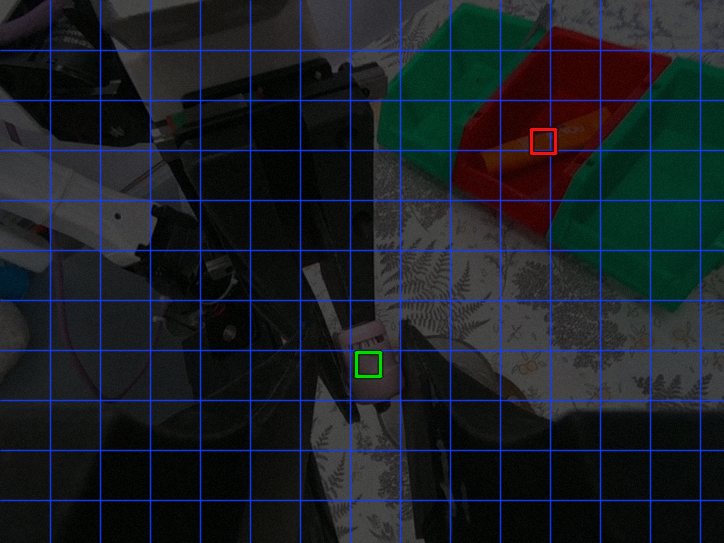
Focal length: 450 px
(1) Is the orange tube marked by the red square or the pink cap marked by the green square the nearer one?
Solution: pink cap
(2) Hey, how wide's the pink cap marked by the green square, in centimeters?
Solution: 1.5
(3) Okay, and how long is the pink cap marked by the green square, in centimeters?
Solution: 2.3
